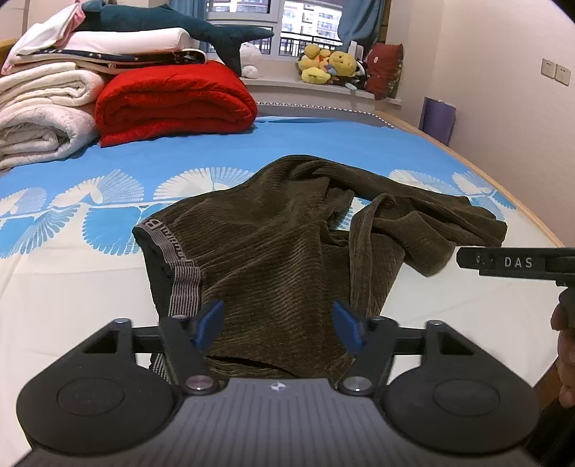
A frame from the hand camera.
Is it more than 0.47 m from the camera to the spot at pixel x=239, y=263? True or false?
Answer:
false
Range to the spot at pixel x=469, y=359, in metres?
Answer:
0.060
Depth estimate for the spot at pixel x=475, y=128, please. (Unit: metres)
Answer:
1.077
The spot at pixel x=383, y=50 is how far from the camera, in metres?
Answer:
1.231
How far from the camera would you say the spot at pixel x=165, y=190 is, in metres?
Answer:
0.548
